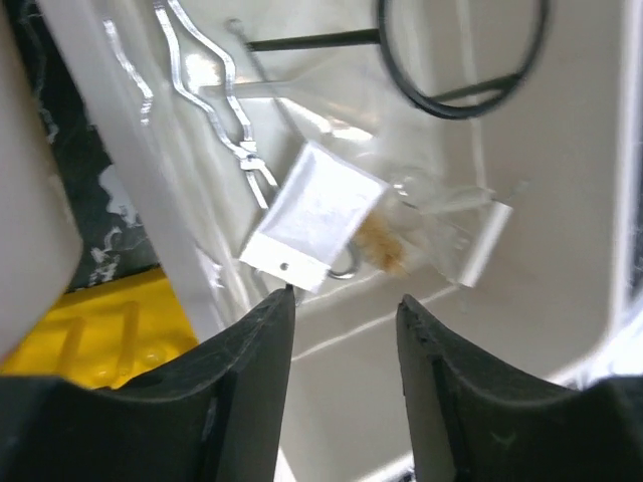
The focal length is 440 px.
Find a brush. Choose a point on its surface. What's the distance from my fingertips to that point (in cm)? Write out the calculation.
Where the fingertips would meet: pixel (343, 297), depth: about 14.9 cm
Brush: pixel (380, 245), depth: about 33.2 cm
Ahead = object depth - fingertip depth = 33.2 - 14.9 = 18.3 cm
Right of the fingertips: about 2.5 cm
Down from the fingertips: about -1.8 cm
Distance = sqrt(ahead^2 + right^2 + down^2) = sqrt(18.3^2 + 2.5^2 + (-1.8)^2) = 18.6 cm
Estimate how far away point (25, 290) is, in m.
0.119
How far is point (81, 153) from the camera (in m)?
0.247
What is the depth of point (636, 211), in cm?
44.1
